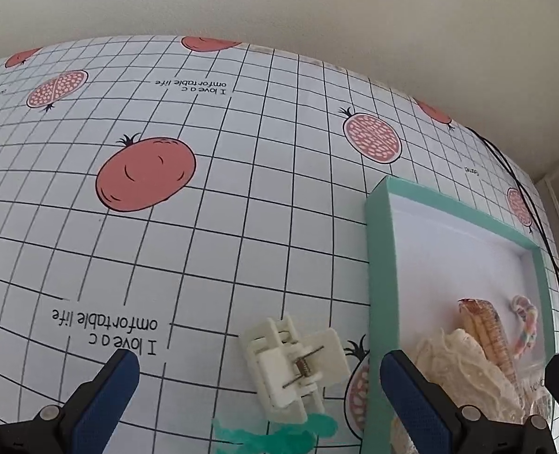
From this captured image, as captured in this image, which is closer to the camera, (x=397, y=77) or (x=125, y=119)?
(x=125, y=119)

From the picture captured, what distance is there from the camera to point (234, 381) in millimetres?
128

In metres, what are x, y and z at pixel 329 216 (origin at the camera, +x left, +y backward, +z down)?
(-0.033, -0.190, -0.007)

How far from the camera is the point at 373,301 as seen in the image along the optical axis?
16.2 cm

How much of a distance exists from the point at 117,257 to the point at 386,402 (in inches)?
6.49

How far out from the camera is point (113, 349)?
11.9 cm

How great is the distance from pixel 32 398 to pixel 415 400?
7.25 inches

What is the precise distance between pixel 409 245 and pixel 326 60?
0.287 metres

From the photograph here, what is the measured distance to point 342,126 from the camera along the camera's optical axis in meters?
0.243

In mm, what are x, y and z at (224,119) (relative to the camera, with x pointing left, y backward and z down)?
(42, -213, -86)

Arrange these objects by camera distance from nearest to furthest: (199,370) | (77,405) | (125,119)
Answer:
(77,405) < (199,370) < (125,119)

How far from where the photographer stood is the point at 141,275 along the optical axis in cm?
14.2

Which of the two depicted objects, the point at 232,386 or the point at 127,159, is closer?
the point at 232,386

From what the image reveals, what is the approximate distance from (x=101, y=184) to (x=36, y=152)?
0.082 metres

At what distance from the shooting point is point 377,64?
1.106ft

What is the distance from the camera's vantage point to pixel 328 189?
7.91 inches

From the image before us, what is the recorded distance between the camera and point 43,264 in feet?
0.420

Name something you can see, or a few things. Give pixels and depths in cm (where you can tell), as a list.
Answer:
- teal tray [381,305]: 15.2 cm
- cream hair clip [294,372]
- counter [213,211]: 17.1 cm
